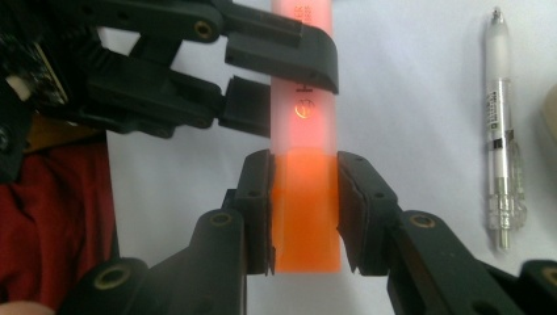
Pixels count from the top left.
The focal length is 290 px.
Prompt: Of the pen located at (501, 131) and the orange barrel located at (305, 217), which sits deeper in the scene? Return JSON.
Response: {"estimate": "pen"}

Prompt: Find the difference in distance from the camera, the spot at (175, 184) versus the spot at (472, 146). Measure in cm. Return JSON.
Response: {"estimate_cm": 2.7}

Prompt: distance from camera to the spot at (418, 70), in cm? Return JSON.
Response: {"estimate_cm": 18.3}

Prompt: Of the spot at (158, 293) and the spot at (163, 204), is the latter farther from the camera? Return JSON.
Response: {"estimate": true}

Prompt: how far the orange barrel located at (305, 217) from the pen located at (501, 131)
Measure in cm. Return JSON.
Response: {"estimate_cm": 13.8}

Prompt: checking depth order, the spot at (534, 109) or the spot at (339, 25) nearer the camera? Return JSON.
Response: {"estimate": "spot at (534, 109)"}

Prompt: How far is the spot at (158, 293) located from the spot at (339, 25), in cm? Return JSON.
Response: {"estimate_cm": 20.2}

